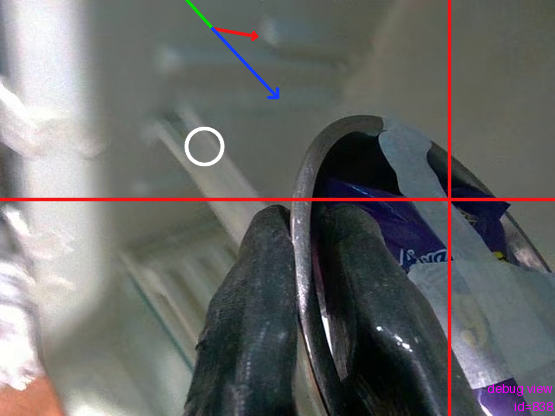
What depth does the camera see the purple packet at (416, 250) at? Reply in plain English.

The depth is 112 mm.

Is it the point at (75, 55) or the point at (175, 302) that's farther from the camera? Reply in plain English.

That would be the point at (175, 302).

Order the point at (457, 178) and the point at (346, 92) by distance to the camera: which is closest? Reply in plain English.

Closer: the point at (457, 178)

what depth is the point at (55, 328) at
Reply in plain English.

It's 390 mm away.

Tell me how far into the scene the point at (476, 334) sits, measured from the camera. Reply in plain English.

It's roughly 104 mm from the lens.

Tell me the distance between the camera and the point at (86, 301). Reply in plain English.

Estimated at 384 mm.

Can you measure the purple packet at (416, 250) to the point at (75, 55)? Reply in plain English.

I get 195 mm.

